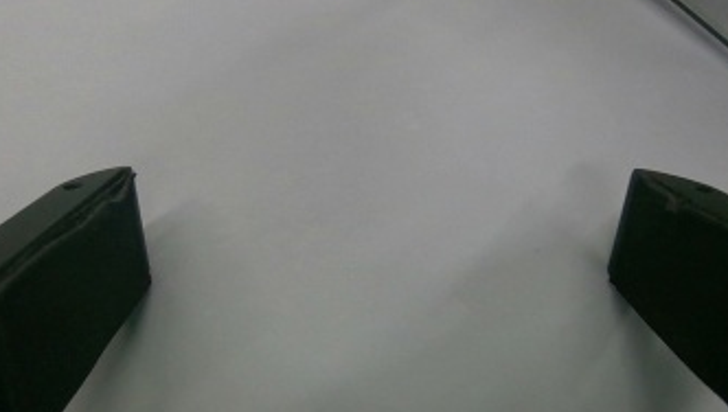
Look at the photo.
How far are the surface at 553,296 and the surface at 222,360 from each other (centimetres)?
6.7 cm.

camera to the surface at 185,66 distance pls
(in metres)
0.115 m.

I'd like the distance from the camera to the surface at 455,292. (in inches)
3.8 in.

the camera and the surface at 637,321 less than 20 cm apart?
Yes.

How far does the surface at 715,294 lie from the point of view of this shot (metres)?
0.066 m.

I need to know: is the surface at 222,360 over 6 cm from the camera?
Yes.

